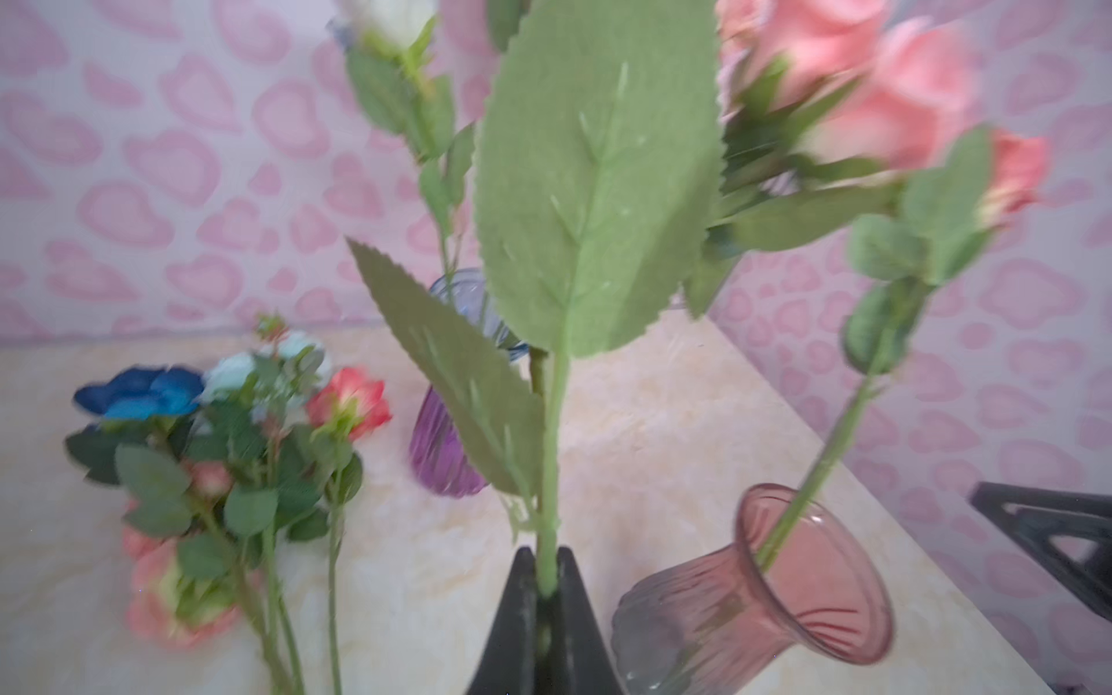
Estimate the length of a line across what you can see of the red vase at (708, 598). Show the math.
Actual size: about 21.7 cm
Edges: (613, 620), (870, 562)
Size in the image = sqrt((870 - 613)^2 + (620 - 562)^2) = 263 px
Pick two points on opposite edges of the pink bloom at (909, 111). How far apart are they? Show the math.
Actual size: about 3.8 cm
Edges: (867, 77), (951, 144)
Size in the image = sqrt((951 - 867)^2 + (144 - 77)^2) = 107 px
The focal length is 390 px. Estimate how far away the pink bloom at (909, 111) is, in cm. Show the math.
Depth = focal length * actual size / size in the image = 390 * 3.8 / 107 = 13.9 cm
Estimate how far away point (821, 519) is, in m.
0.273
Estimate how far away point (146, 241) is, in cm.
42.8
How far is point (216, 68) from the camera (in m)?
0.365
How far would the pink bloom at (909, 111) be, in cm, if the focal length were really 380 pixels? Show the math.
Depth = focal length * actual size / size in the image = 380 * 3.8 / 107 = 13.5 cm
